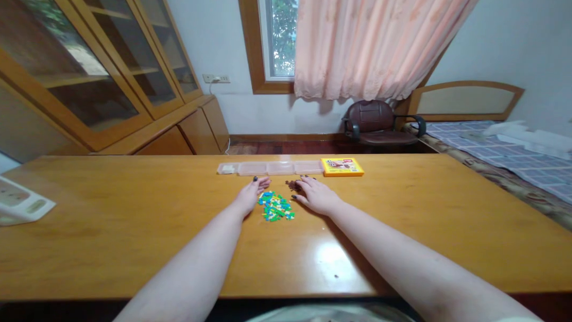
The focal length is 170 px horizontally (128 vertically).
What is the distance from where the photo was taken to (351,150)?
1833mm

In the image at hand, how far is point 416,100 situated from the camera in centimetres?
151.6

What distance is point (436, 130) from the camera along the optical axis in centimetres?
145.9

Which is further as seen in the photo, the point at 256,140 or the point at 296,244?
the point at 256,140

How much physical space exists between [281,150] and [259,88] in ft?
2.863

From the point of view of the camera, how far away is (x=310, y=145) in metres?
1.978

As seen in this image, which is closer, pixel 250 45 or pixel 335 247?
pixel 335 247

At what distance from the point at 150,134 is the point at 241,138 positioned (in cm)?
118.5

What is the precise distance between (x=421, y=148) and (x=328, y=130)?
923mm

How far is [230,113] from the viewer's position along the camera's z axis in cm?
174.1

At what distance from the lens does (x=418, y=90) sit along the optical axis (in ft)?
4.956

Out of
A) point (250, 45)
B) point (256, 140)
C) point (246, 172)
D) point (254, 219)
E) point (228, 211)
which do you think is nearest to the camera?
point (228, 211)

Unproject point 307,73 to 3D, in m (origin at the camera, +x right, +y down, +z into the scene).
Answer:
(0.183, -1.016, 1.368)

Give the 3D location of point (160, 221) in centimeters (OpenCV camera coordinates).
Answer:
(-30.8, 19.4, 42.3)

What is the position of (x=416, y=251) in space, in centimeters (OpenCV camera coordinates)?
(20.3, 18.7, 27.2)

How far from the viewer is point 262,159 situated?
636 millimetres

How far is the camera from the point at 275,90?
5.094 feet

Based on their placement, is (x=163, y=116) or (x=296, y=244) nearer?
(x=296, y=244)

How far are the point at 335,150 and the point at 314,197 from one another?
1.556 metres

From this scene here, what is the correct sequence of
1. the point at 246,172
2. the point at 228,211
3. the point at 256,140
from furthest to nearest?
the point at 256,140
the point at 246,172
the point at 228,211

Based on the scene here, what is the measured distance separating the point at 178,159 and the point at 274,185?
409 millimetres

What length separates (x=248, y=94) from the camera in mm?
1589

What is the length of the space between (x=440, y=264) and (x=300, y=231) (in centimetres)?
24.6
